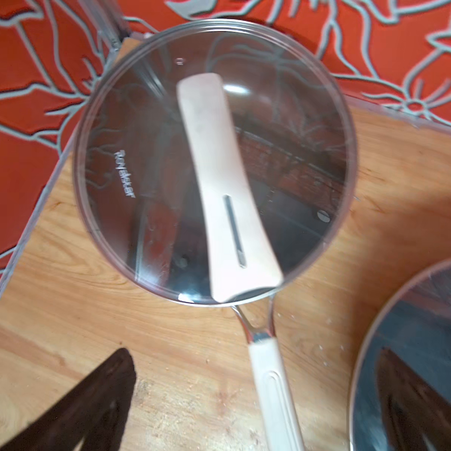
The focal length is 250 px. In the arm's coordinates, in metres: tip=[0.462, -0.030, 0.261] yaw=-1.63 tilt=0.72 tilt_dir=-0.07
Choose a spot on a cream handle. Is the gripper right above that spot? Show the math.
Cream handle: pixel (223, 184)
Spot straight below the gripper: (250, 307)
Gap right in the picture ≈ -0.022 m
Gap up in the picture ≈ 0.103 m
Picture right, in the arm's axes = (cos(yaw), sin(yaw)) = (cos(-1.63), sin(-1.63)) = (-0.059, -0.998)
Picture up, in the arm's axes = (-sin(yaw), cos(yaw)) = (0.998, -0.059)
Move = gap right × picture right + gap up × picture up = -0.022 × (-0.059, -0.998) + 0.103 × (0.998, -0.059) = (0.104, 0.016) m
Goal = tip + move = (0.462, -0.030) + (0.104, 0.016) = (0.566, -0.014) m
Length of the move = √(0.104² + 0.016²) = 0.105 m
Lined up (within 0.02 m)? 0.105 ≥ 0.02, so no
